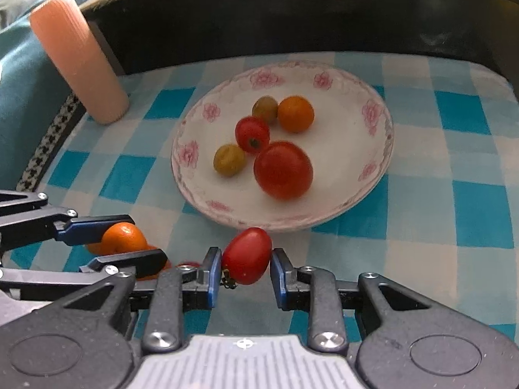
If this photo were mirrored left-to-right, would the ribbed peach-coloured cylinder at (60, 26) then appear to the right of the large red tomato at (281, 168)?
yes

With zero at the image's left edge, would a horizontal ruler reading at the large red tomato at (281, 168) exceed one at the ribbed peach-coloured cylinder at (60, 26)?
yes

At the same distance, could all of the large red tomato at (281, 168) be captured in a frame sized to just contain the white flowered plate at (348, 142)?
yes

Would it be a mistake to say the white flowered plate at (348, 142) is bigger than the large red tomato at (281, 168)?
no

